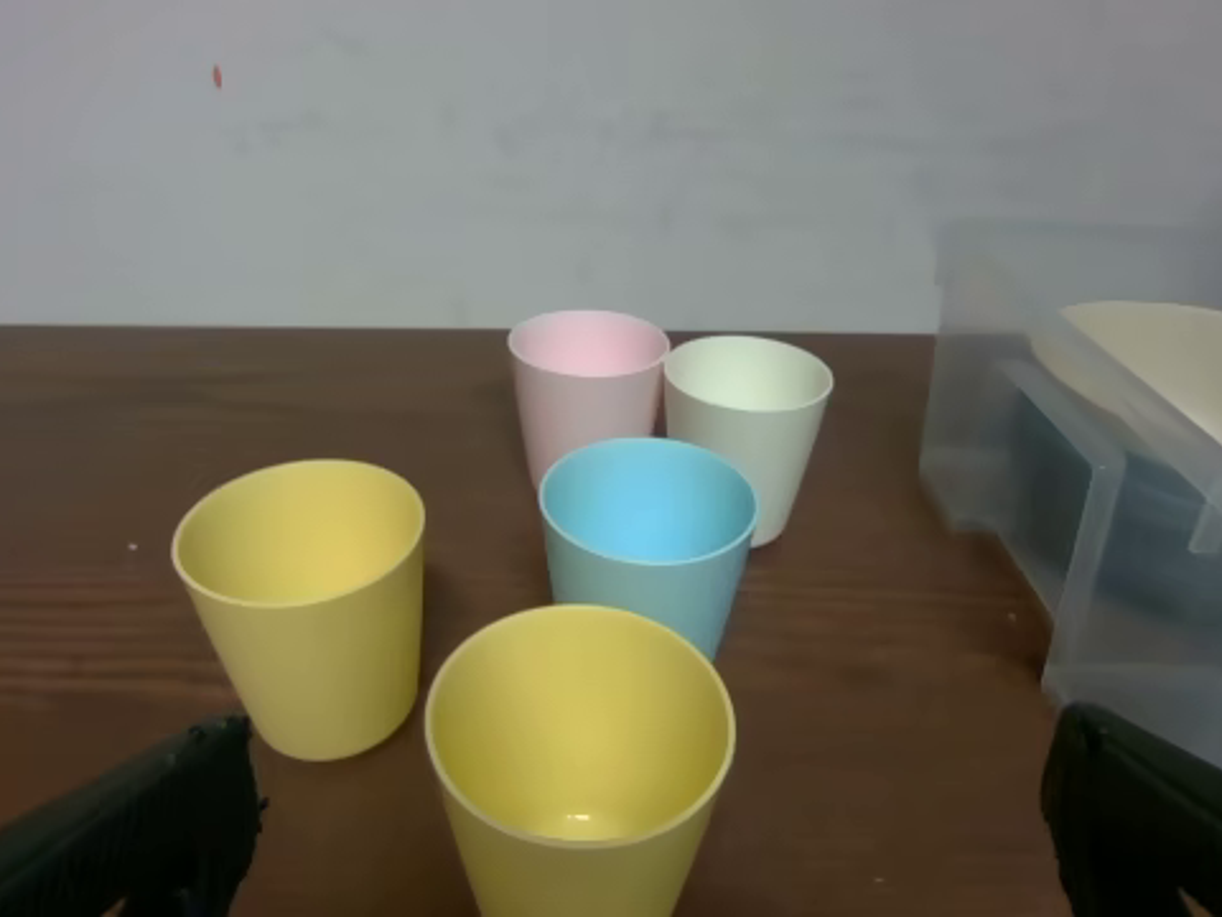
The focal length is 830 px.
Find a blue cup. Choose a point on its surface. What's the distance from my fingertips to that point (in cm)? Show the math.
Where the fingertips would meet: at (627, 753), depth: about 9.5 cm
Blue cup: at (647, 505), depth: about 32.2 cm
Ahead = object depth - fingertip depth = 32.2 - 9.5 = 22.7 cm
Right of the fingertips: about 0.5 cm
Down from the fingertips: about -1.6 cm
Distance = sqrt(ahead^2 + right^2 + down^2) = sqrt(22.7^2 + 0.5^2 + (-1.6)^2) = 22.8 cm
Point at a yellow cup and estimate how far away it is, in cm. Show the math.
Location: (299, 556)
Edge pixels: (299, 462), (299, 757)
Apparent size = 757 - 462 = 295 px
Real size: about 10.0 cm
Distance from the camera = focal length * real size / apparent size = 830 * 10.0 / 295 = 28.1 cm
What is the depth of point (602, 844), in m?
0.175
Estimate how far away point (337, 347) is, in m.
0.567
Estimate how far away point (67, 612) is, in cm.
34.4
